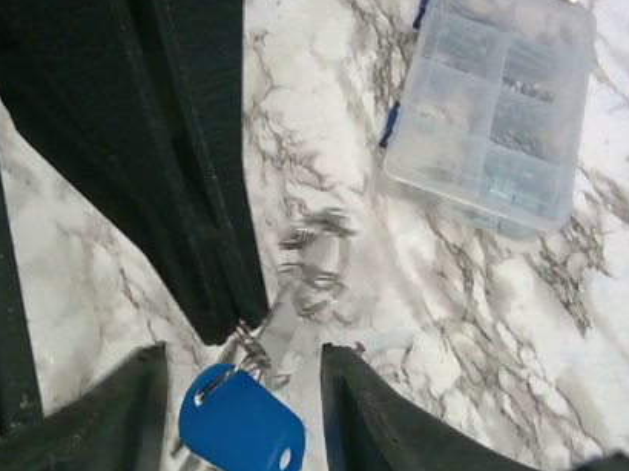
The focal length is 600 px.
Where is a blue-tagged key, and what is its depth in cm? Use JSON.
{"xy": [237, 424], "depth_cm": 14.5}
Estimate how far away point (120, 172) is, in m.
0.112
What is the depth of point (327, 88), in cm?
47.6
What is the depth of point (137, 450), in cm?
11.5
